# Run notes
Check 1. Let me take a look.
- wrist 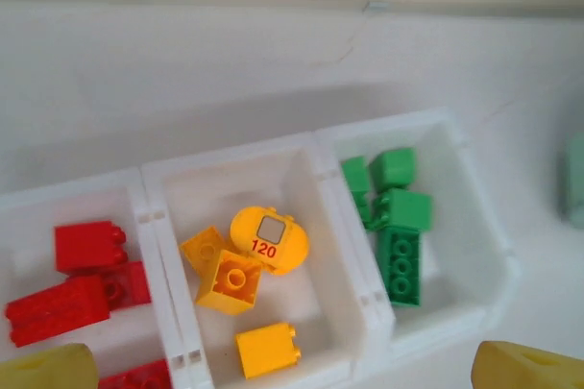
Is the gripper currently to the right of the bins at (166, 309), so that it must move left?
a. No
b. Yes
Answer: b
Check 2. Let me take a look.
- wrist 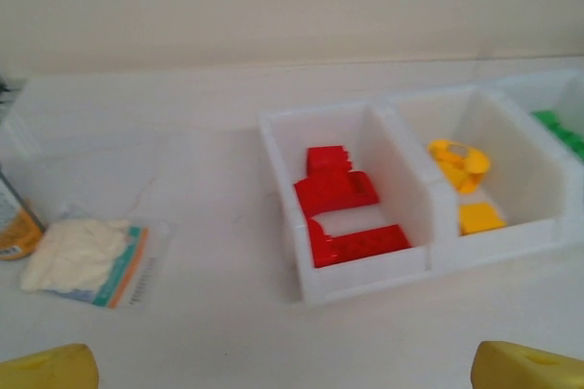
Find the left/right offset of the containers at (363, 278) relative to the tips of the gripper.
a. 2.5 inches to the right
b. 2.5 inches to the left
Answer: a
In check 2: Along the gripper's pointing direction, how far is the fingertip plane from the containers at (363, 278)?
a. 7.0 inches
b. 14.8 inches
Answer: a
